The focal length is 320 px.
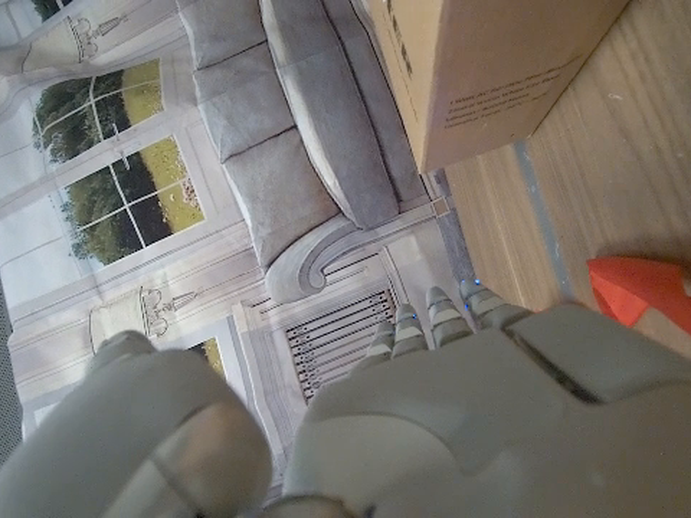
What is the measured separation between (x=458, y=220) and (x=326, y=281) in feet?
0.787

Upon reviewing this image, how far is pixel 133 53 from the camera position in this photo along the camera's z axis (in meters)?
0.685

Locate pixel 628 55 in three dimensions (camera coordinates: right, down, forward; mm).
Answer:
(127, -84, 142)

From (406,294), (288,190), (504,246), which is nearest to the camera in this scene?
(504,246)

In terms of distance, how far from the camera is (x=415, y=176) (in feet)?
1.804

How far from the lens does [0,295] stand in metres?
0.655

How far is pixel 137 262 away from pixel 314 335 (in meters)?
0.360

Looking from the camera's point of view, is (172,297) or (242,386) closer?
(242,386)

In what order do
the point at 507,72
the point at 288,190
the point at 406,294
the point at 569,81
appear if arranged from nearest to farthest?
1. the point at 507,72
2. the point at 569,81
3. the point at 406,294
4. the point at 288,190

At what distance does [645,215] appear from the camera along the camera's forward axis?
15.3cm

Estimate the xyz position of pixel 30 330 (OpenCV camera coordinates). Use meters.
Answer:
(-0.593, 0.124, 0.623)

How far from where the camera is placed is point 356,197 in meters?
0.553

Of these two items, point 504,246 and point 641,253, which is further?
point 504,246

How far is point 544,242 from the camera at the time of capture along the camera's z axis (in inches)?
10.22

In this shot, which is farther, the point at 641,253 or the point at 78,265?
the point at 78,265

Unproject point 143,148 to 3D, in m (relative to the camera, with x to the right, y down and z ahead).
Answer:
(-0.366, -0.183, 0.600)

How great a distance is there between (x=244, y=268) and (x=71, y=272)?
336 millimetres

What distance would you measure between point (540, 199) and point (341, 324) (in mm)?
357

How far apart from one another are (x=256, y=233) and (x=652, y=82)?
1.751 ft

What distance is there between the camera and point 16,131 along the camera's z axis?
66.8cm

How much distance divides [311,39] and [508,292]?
517 mm

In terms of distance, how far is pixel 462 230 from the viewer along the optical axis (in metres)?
0.517

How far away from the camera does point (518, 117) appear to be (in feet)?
0.648
